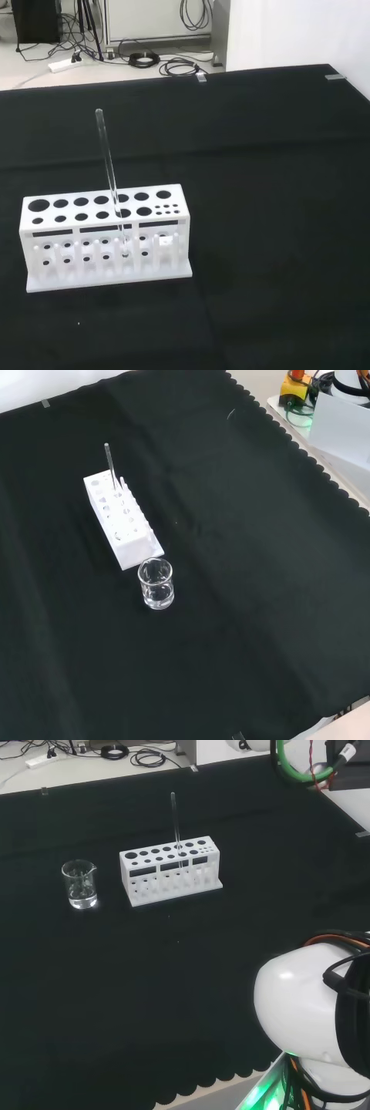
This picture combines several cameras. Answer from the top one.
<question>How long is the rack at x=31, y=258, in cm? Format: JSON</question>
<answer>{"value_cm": 22.7}</answer>
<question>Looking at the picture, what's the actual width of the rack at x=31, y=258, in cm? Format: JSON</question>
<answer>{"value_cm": 13.0}</answer>
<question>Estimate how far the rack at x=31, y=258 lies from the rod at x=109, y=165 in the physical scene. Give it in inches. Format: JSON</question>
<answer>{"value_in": 6.9}</answer>
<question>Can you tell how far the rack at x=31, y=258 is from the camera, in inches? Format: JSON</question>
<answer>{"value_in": 25.4}</answer>
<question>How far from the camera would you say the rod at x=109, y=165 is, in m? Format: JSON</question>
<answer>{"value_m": 0.586}</answer>
